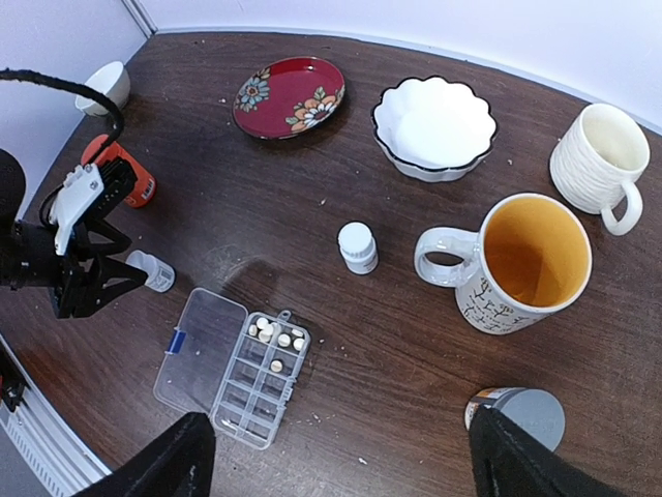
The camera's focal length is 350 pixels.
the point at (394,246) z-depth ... 0.358m.
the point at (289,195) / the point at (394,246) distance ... 0.136m.
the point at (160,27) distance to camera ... 0.666m.
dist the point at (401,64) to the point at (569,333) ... 0.411m.
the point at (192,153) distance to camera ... 0.457m.
